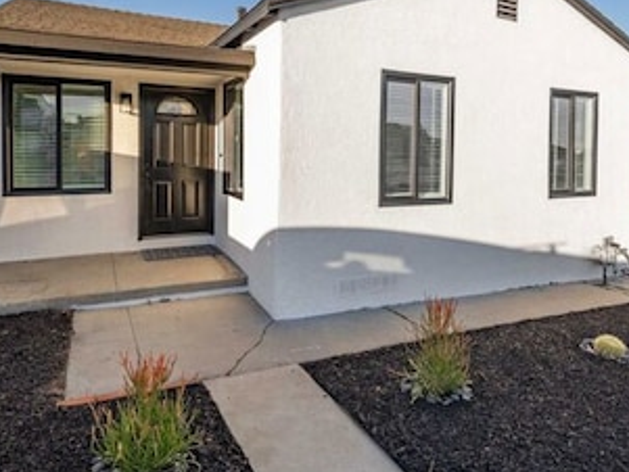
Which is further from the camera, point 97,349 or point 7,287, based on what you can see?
point 7,287

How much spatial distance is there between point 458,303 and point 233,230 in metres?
3.18

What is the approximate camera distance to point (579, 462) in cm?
335

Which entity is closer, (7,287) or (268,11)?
(268,11)

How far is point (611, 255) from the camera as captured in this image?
7.98 meters

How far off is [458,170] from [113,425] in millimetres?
4743

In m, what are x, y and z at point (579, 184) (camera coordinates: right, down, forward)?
(3.98, -0.78, 7.49)

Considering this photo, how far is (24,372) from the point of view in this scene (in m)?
4.65

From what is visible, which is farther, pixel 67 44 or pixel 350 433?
pixel 67 44

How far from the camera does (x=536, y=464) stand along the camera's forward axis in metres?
3.33

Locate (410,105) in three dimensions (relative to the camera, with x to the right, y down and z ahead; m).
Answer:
(1.17, -1.59, 6.05)

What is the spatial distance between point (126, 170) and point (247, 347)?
13.9 ft

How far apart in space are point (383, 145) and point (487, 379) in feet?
9.01

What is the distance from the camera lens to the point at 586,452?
345cm

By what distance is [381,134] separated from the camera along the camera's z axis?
5.91 meters

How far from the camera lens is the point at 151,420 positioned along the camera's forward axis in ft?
10.6

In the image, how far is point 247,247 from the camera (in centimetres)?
674

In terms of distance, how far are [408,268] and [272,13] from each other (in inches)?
133

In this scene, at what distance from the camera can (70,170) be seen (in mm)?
7896

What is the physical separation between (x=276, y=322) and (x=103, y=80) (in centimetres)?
460

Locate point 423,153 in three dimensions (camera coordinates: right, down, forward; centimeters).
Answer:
(135, -104, 623)

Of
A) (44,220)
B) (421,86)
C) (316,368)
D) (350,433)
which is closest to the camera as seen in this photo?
(350,433)

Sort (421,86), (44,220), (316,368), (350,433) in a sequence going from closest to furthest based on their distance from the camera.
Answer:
(350,433), (316,368), (421,86), (44,220)
